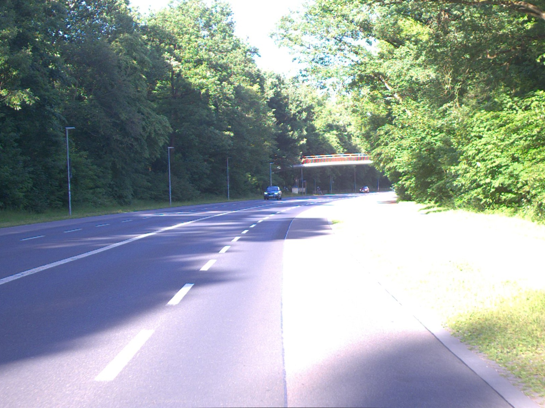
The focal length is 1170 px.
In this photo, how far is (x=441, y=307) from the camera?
586 inches

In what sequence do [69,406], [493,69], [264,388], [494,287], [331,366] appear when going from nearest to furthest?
1. [69,406]
2. [264,388]
3. [331,366]
4. [494,287]
5. [493,69]

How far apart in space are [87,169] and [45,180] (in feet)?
20.6

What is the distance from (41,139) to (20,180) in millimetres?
8342

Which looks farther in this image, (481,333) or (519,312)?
(519,312)

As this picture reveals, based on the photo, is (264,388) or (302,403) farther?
(264,388)

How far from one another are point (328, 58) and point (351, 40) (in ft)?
10.5

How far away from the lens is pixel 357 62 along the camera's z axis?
79.0 m

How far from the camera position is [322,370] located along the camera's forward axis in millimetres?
9978

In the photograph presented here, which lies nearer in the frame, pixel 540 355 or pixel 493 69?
pixel 540 355

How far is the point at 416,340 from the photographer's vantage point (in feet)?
39.2

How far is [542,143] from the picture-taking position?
134 feet

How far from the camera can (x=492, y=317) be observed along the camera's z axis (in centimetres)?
1367

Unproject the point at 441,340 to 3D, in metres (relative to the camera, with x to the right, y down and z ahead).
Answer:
(1.73, 1.40, 11.99)

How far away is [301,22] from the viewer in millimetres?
78186

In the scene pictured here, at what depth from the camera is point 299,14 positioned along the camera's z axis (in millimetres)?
78553

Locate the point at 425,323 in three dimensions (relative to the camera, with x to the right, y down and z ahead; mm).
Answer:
(1769, 1374, 13431)

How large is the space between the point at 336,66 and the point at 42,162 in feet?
70.7

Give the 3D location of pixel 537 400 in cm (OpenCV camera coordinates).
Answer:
(195, 144, 858)

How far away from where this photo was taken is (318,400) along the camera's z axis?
8382 mm

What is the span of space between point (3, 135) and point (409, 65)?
80.8 feet

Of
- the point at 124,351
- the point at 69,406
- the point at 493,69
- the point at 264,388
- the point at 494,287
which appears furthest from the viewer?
the point at 493,69

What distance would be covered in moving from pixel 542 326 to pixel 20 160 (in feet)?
181
